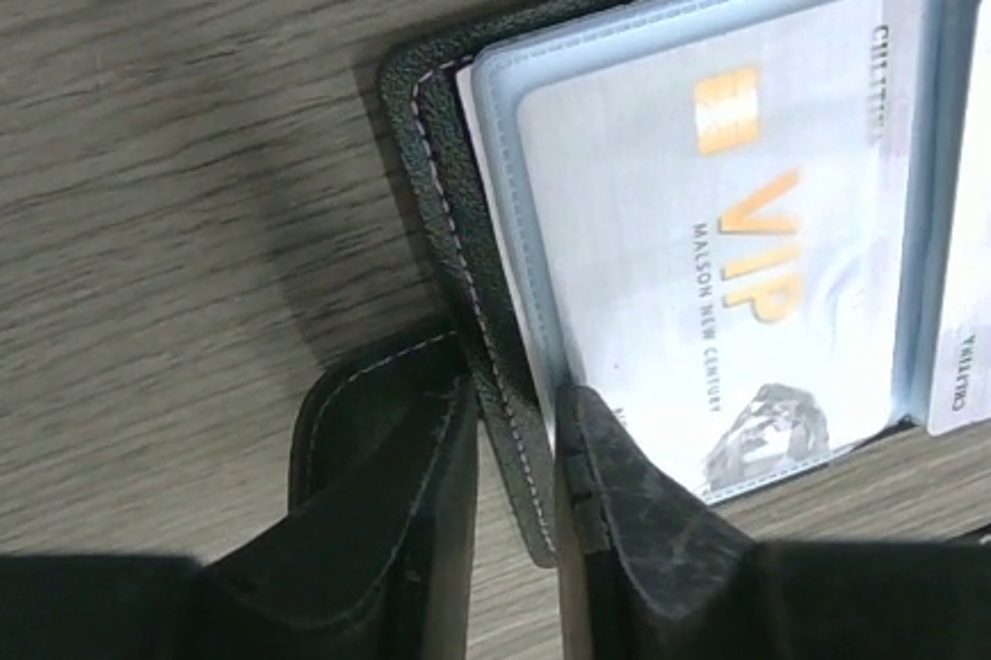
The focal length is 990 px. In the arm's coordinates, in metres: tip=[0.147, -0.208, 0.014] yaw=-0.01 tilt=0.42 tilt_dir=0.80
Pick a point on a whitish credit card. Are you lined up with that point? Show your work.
Whitish credit card: pixel (724, 254)
Where the gripper would land: (506, 400)
Gap right in the image ≈ 0.032 m
Gap up in the image ≈ 0.023 m
Image right, in the arm's axes = (cos(yaw), sin(yaw)) = (cos(-0.01), sin(-0.01)) = (1.000, -0.010)
Image up, in the arm's axes = (-sin(yaw), cos(yaw)) = (0.010, 1.000)
Move = gap right · image right + gap up · image up = 0.032 · (1.000, -0.010) + 0.023 · (0.010, 1.000) = (0.032, 0.023) m
Goal = tip + move = (0.147, -0.208) + (0.032, 0.023) = (0.179, -0.185) m
Length of the move = √(0.032² + 0.023²) = 0.039 m
Lined up (within 0.02 m)? 0.039 ≥ 0.02, so no
